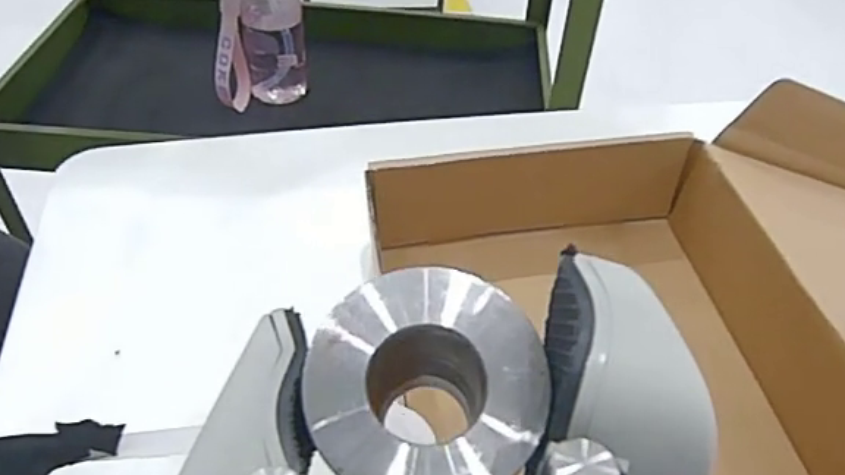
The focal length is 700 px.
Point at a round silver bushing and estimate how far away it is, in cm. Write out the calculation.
Pixel: (471, 334)
Edges: (306, 410), (546, 370)
Size in the image = √((546 - 306)² + (410 - 370)²) = 243 px
Real size ≈ 3.8 cm
Depth = focal length × real size / size in the image = 700 × 3.8 / 243 = 10.9 cm
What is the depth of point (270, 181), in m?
0.508
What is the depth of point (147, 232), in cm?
47.3
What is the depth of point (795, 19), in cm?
203.9
